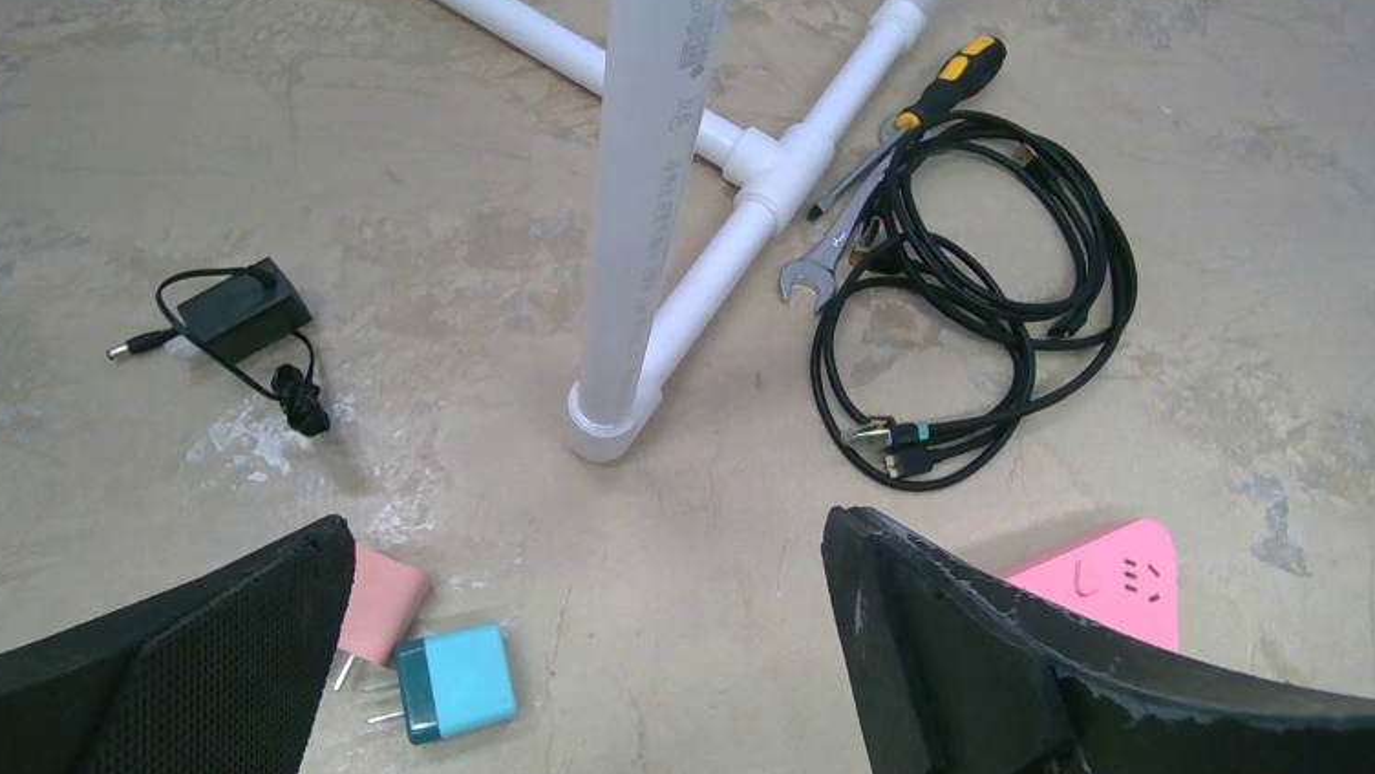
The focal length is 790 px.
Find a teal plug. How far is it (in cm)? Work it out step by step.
Pixel: (450, 681)
Edge pixels: (401, 694), (509, 672)
Apparent span = sqrt((509 - 401)**2 + (694 - 672)**2) = 110 px
Real span ~ 4.4 cm
Distance from the camera = focal length * real span / apparent span = 790 * 4.4 / 110 = 31.6 cm
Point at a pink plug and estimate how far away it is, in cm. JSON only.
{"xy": [388, 604], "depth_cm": 33.2}
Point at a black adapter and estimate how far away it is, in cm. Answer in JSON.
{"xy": [231, 311], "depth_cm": 36.5}
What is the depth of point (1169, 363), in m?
0.466
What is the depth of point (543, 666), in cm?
35.5
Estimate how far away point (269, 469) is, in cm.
37.5
